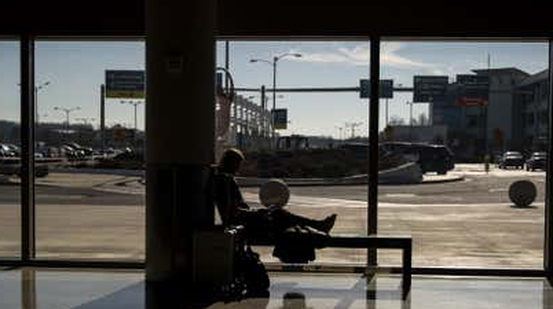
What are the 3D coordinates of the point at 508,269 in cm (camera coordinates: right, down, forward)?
(299, 149, 1048)

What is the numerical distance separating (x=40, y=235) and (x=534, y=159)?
2499 centimetres

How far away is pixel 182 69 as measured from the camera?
9.29m

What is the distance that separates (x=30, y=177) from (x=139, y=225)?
19.7ft

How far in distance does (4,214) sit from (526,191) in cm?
1369

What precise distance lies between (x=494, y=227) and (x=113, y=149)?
109 ft

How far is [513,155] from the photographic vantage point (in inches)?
1566

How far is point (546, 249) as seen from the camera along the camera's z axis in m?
10.5

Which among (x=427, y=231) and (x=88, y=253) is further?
(x=427, y=231)

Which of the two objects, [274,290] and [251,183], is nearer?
[274,290]

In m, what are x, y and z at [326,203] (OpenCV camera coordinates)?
(1.38, 1.36, 22.31)

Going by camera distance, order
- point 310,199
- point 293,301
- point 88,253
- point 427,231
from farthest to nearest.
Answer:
point 310,199 → point 427,231 → point 88,253 → point 293,301

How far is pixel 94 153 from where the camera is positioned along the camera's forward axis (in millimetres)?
44953

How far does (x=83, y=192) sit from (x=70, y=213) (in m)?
7.31

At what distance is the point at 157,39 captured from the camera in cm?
938

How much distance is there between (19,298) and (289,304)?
112 inches

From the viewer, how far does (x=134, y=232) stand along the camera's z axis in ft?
50.7

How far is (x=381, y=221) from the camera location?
18.1 metres

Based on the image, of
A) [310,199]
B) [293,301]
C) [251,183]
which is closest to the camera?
[293,301]

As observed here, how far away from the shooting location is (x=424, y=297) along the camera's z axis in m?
8.86

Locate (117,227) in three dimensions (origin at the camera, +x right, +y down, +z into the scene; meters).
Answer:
(-3.20, 1.47, 16.36)

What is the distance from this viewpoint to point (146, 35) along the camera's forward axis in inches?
376
